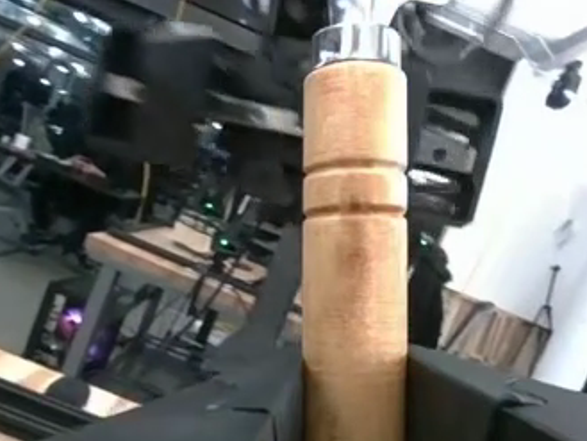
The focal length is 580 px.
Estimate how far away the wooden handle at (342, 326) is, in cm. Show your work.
True size ≈ 1.7 cm
Edge pixels: (304, 326), (405, 326)
Size in pixels = 405 - 304 = 101 px
Depth = focal length * true size / size in pixels = 580 * 1.7 / 101 = 9.8 cm
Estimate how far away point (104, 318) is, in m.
2.010
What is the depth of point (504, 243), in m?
3.996
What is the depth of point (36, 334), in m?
2.377
